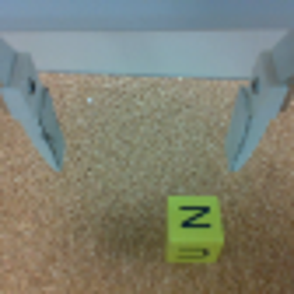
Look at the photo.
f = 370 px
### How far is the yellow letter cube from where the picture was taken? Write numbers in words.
Twenty-five centimetres

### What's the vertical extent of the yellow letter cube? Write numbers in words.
Three centimetres

